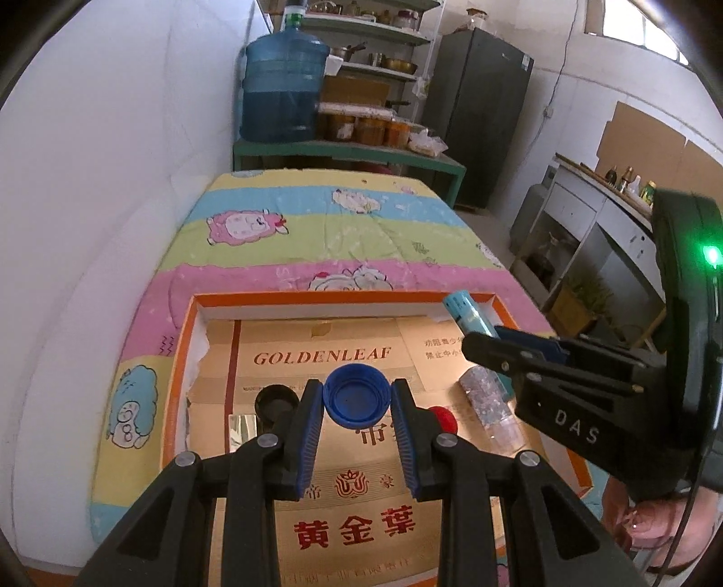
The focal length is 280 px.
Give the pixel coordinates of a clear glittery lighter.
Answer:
[490,402]

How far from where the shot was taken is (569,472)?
15.4 centimetres

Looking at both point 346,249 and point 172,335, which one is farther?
point 346,249

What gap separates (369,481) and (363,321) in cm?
14.1

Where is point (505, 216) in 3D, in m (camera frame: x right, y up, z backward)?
(1.211, 0.807, -1.941)

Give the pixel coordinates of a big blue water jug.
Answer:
(283,85)

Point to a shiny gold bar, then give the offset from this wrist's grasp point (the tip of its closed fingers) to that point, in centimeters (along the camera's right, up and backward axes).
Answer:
[243, 431], offset (-6.8, -3.5, -1.6)

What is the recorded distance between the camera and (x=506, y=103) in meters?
1.331

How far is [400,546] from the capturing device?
0.128 metres

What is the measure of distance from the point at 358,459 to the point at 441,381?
0.318 feet

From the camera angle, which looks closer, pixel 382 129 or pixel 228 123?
pixel 228 123

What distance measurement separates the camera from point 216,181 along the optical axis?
47.7cm

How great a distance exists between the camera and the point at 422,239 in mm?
399

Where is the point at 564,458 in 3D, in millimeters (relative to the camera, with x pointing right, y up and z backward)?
(177, -123, -165)

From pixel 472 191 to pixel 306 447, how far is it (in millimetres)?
2292

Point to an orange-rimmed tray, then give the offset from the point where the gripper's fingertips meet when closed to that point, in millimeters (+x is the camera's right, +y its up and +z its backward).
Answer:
[316,299], offset (-35, 48, -103)

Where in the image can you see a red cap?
[442, 417]

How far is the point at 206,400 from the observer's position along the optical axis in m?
0.170

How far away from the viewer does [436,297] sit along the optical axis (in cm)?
26.1

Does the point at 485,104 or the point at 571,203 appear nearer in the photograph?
the point at 571,203

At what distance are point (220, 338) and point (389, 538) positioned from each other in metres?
0.200

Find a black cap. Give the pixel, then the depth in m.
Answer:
[276, 401], 0.171 m

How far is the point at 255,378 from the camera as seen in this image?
19.4 centimetres
